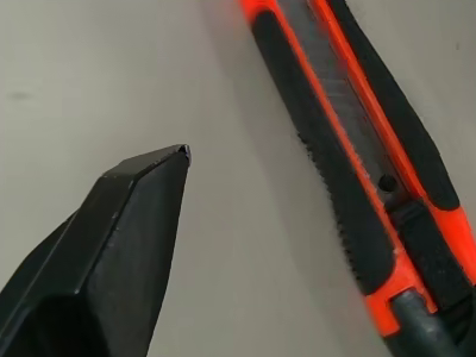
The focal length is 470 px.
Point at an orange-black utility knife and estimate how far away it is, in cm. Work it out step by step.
Position in the image: (413, 255)
Opposite edges: (310, 153), (412, 110)
Size in pixels = √((412 − 310)² + (153 − 110)²) = 111 px
True size ≈ 3.4 cm
Distance from the camera = focal length × true size / size in pixels = 470 × 3.4 / 111 = 14.4 cm
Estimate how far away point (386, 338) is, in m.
0.139
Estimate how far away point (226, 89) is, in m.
0.145
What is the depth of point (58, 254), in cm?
6.3
